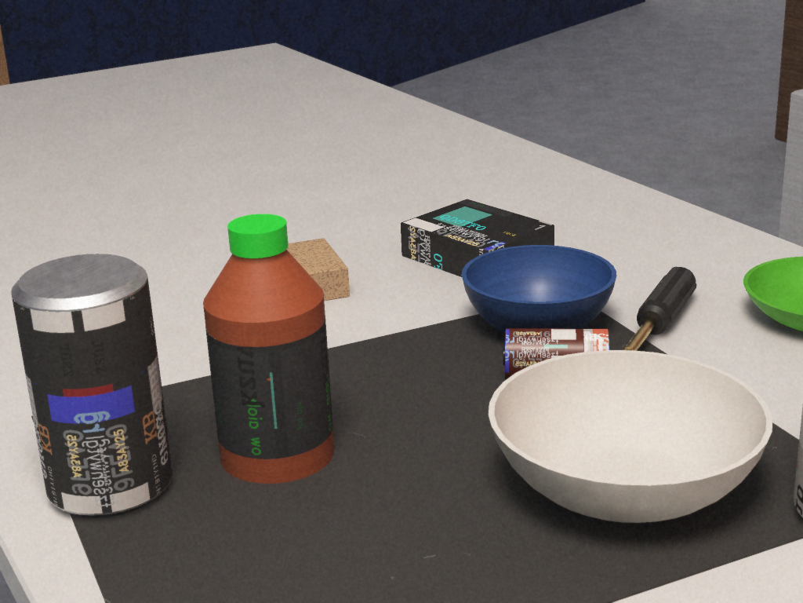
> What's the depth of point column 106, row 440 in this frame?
62.7 cm
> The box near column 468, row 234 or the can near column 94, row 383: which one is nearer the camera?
the can
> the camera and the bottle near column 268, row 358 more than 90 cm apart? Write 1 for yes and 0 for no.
0
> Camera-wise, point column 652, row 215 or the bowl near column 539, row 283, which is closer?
the bowl near column 539, row 283
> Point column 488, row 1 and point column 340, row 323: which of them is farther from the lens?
point column 488, row 1
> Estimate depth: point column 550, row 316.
78.4 cm
